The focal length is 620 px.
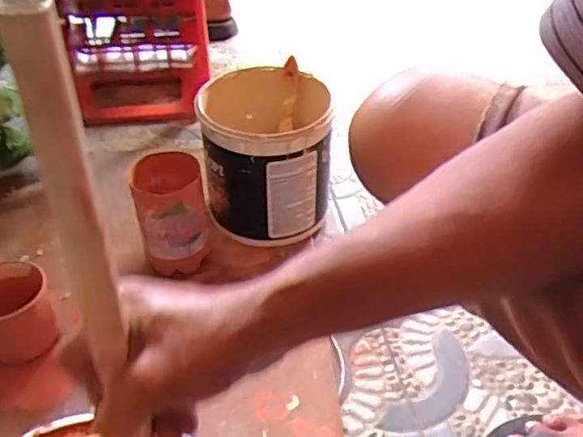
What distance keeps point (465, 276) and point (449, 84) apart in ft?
0.558

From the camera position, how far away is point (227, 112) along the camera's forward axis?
901 mm

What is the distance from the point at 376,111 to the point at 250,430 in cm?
36.0

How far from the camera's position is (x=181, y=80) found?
1210mm

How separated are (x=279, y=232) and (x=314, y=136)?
5.97 inches

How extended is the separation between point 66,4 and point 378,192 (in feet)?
3.134

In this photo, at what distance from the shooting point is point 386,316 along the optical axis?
1.218 feet

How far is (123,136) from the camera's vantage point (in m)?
1.083

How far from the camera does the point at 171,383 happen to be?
33.9cm

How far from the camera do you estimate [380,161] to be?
497mm

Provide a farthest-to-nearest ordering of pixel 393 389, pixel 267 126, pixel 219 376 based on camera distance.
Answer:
pixel 267 126 > pixel 393 389 > pixel 219 376

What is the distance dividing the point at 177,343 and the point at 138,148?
0.760 meters

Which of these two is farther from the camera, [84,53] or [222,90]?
[84,53]

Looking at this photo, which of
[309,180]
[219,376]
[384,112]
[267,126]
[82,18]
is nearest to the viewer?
[219,376]

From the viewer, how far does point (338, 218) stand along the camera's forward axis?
0.920m

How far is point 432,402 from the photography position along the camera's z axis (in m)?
0.685

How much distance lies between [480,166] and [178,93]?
3.091ft

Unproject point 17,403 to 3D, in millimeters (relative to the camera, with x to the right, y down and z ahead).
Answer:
(-290, 196, 665)

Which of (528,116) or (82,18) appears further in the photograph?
(82,18)

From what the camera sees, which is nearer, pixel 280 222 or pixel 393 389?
pixel 393 389

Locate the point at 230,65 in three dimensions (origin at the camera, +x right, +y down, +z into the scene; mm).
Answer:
(-134, -335, 1360)

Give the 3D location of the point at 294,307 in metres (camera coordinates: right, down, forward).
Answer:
(0.002, 0.051, 0.352)

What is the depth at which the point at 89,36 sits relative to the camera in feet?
4.206
